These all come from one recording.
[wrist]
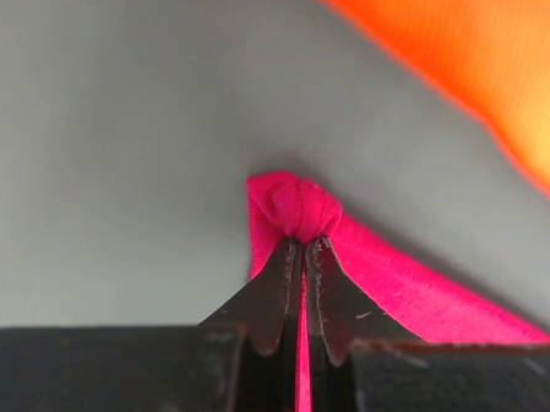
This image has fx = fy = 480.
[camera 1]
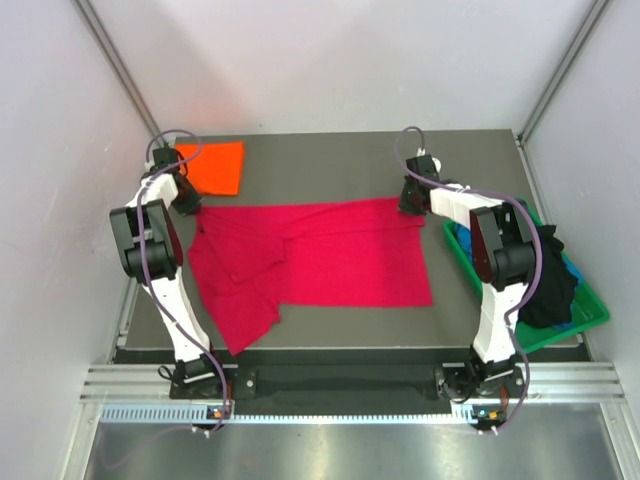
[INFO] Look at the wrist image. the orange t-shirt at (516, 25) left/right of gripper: right
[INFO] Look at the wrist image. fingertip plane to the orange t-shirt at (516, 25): 0.8 inches
